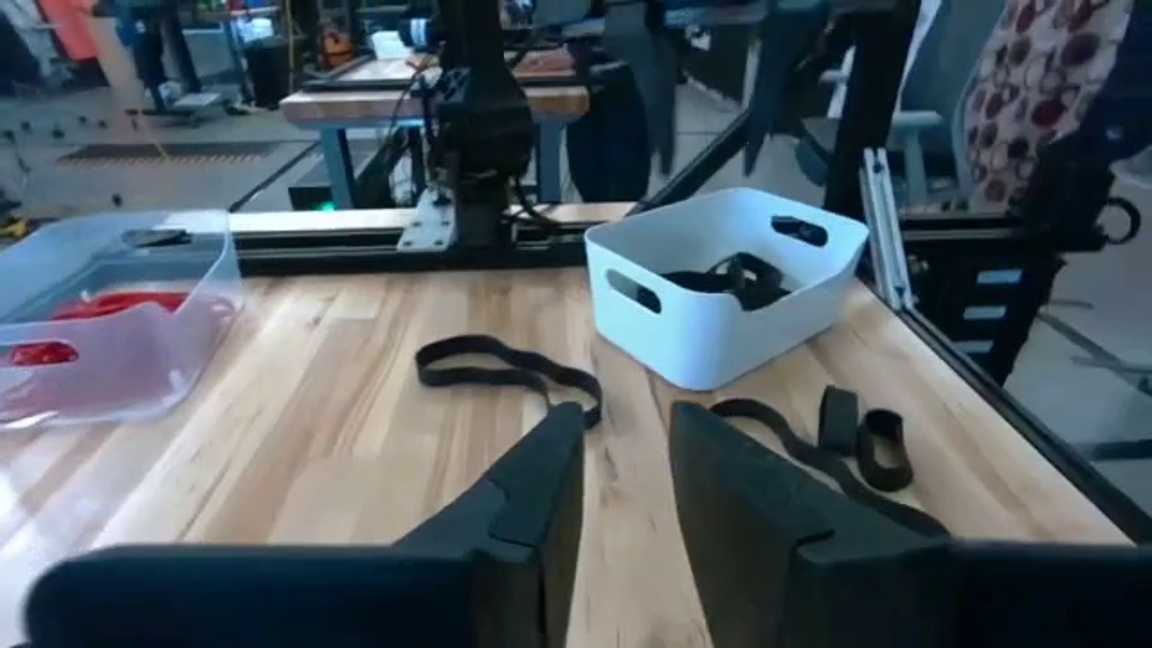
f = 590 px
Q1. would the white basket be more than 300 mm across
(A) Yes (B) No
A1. (B)

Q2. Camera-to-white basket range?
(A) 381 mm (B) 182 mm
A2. (A)

